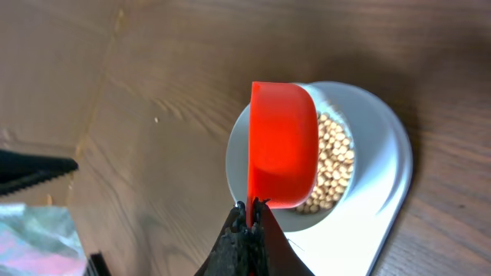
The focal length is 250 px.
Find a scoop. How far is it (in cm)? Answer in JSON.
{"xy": [284, 133], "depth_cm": 11.0}
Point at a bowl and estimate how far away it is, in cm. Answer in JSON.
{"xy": [294, 221], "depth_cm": 20.6}
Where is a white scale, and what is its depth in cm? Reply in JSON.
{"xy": [336, 238], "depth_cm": 21.9}
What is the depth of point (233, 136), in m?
0.240
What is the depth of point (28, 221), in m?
0.791
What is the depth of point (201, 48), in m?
0.447
